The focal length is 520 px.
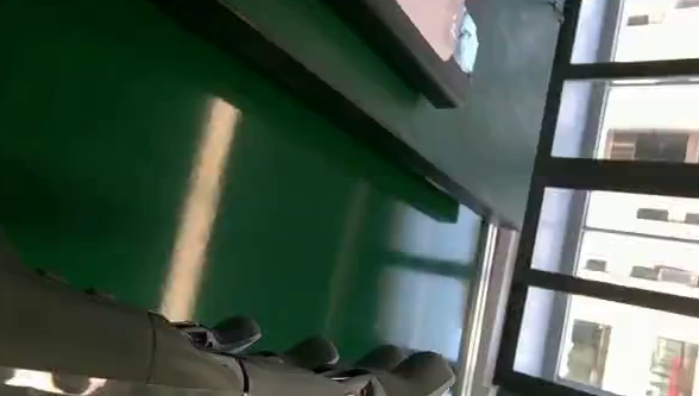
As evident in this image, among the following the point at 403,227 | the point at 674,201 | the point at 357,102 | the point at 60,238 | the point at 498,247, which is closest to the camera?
the point at 60,238

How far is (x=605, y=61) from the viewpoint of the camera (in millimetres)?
2802

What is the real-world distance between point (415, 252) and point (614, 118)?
2.447 m

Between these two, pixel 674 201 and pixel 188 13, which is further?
pixel 674 201

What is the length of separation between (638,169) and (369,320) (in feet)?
7.799

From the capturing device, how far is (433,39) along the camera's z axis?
1.416 feet

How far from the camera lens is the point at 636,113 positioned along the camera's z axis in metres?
2.654

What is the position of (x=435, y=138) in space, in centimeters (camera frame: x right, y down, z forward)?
(8.5, -5.9, 52.4)

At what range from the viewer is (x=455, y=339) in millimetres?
792

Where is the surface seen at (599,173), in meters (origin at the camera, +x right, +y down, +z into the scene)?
(1.217, -0.119, 2.591)

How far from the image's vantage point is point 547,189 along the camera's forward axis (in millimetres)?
2683

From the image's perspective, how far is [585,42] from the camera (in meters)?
2.875

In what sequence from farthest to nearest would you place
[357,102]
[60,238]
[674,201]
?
[674,201] > [357,102] > [60,238]

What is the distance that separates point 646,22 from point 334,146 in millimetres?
2900

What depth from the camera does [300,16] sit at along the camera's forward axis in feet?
1.129

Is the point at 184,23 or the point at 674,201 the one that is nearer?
the point at 184,23

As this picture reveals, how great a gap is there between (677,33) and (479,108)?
8.723 ft

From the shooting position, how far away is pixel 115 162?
30.3cm

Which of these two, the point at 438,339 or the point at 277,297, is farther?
the point at 438,339

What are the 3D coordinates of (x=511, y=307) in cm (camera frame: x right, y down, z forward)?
(78.3, 53.4, 252.6)

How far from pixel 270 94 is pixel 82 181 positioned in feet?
0.538

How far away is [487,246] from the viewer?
2.610 ft

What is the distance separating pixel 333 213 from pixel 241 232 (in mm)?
120
